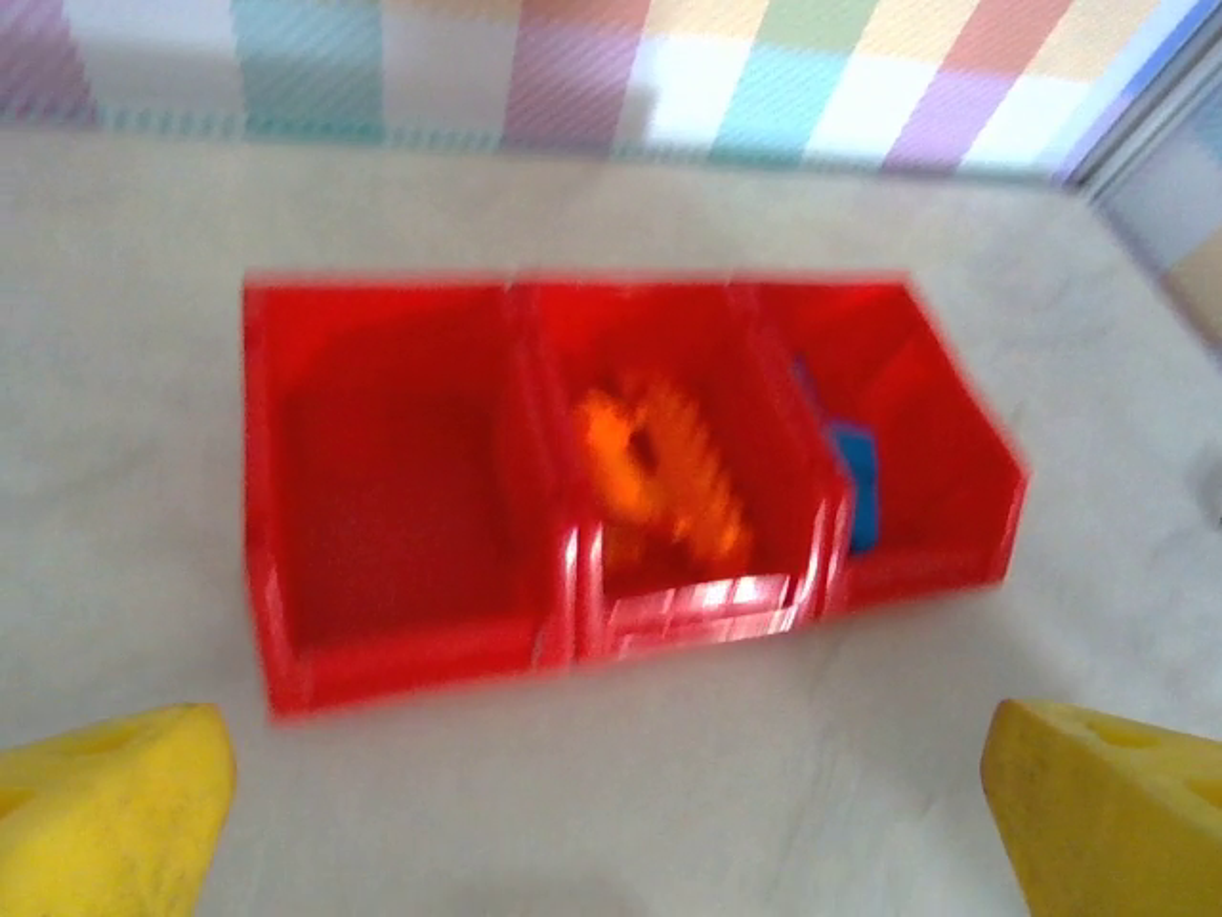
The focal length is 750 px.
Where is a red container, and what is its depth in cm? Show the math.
Position in the image: (951, 482)
Opposite edges: (866, 284), (938, 591)
Size in the image = √((938 − 866)² + (591 − 284)²) = 315 px
Real size ≈ 17.6 cm
Depth = focal length × real size ÷ size in the image = 750 × 17.6 ÷ 315 = 41.9 cm
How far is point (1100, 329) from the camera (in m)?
0.607
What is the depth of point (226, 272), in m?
0.419
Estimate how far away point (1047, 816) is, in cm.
8.1
